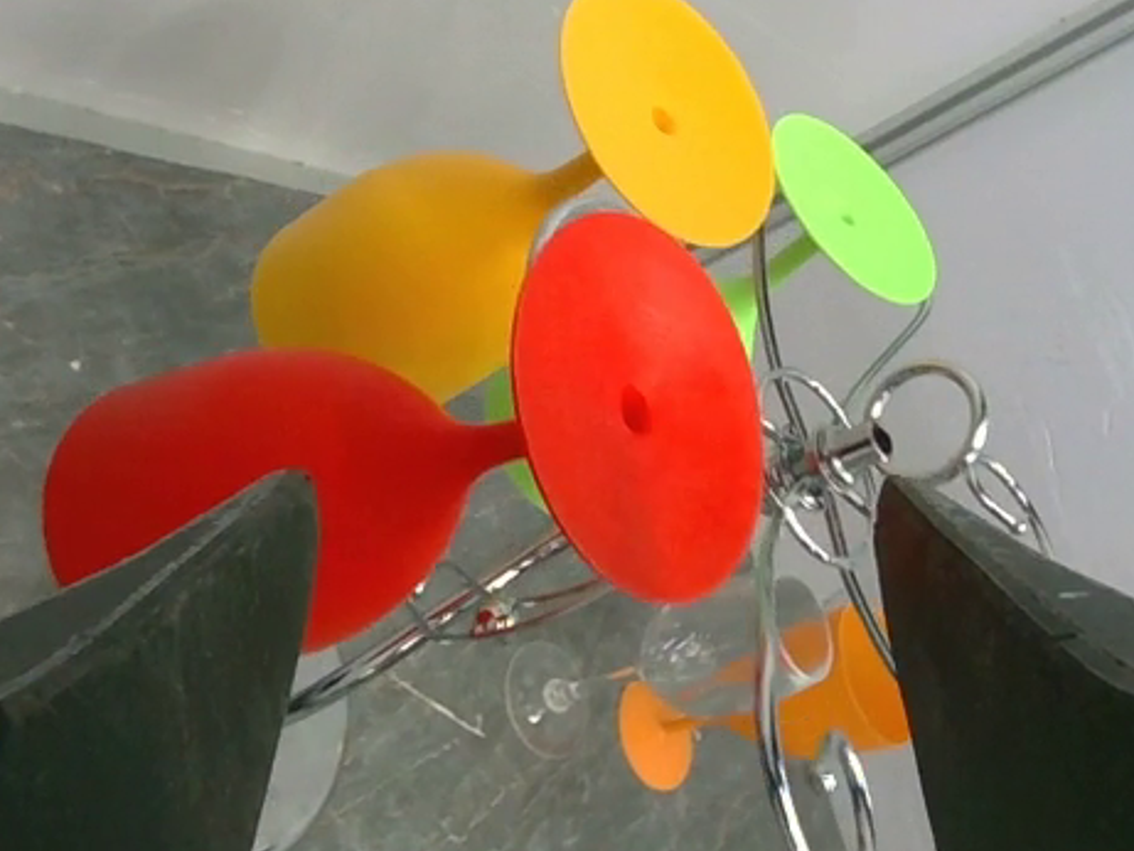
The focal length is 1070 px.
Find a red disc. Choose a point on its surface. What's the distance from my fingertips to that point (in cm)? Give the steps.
Where the fingertips would meet: pixel (595, 503), depth: about 14.9 cm
Red disc: pixel (633, 365), depth: about 20.1 cm
Ahead = object depth - fingertip depth = 20.1 - 14.9 = 5.2 cm
Right of the fingertips: about 0.6 cm
Down from the fingertips: about -2.0 cm
Total distance = sqrt(ahead^2 + right^2 + down^2) = sqrt(5.2^2 + 0.6^2 + (-2.0)^2) = 5.6 cm
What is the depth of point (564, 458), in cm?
18.2
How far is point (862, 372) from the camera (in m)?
0.878
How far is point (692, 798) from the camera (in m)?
0.698
